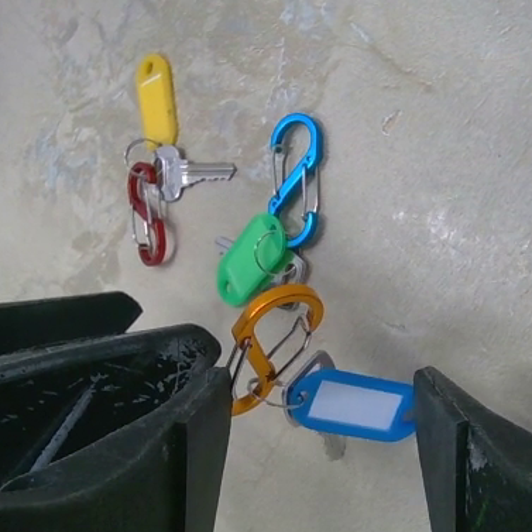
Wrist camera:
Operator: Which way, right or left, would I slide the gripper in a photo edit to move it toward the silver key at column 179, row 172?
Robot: left
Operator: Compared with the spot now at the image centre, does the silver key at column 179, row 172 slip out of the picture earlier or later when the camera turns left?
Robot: later
